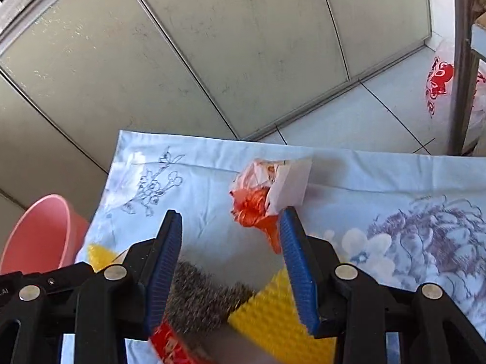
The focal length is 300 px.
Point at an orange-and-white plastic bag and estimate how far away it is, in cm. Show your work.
Location: (265, 188)
Edges: (234, 179), (295, 206)
Span in the image = √((295 - 234)² + (206 - 179)²) = 67 px
True span ≈ 5.0 cm
Depth = focal length × true span / span in the image = 300 × 5.0 / 67 = 22.4 cm
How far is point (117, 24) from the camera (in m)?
0.60
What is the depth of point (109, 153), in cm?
83.0
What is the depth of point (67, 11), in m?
0.55
